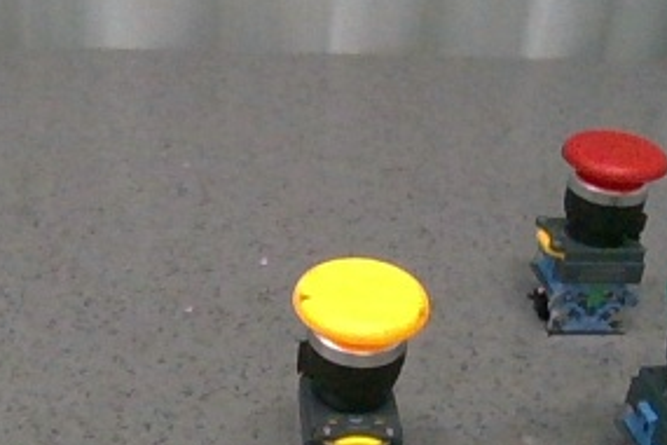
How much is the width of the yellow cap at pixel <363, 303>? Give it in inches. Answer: 1.5 in
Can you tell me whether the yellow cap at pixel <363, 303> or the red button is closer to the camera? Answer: the yellow cap
